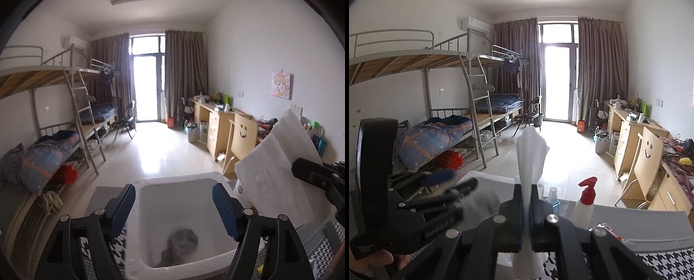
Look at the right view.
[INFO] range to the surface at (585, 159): 2.12 m
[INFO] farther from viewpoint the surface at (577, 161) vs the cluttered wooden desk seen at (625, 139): the surface at (577, 161)
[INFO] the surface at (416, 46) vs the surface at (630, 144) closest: the surface at (630, 144)
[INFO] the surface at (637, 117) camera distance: 1.37 m
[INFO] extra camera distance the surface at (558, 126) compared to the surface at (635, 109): 1.47 m
